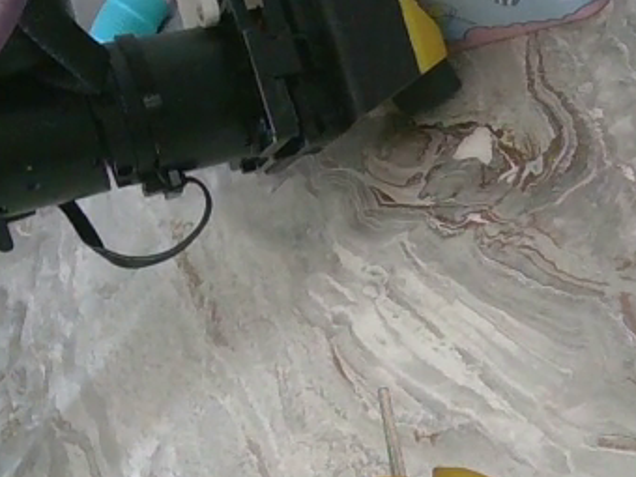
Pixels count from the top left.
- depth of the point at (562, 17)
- around 30.8 centimeters
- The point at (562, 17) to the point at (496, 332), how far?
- around 14.3 centimeters
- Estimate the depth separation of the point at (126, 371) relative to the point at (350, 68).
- around 15.5 centimeters
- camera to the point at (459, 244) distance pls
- around 30.0 centimeters
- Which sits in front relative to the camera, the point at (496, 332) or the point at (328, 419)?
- the point at (496, 332)
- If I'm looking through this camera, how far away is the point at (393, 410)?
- around 28.7 centimeters
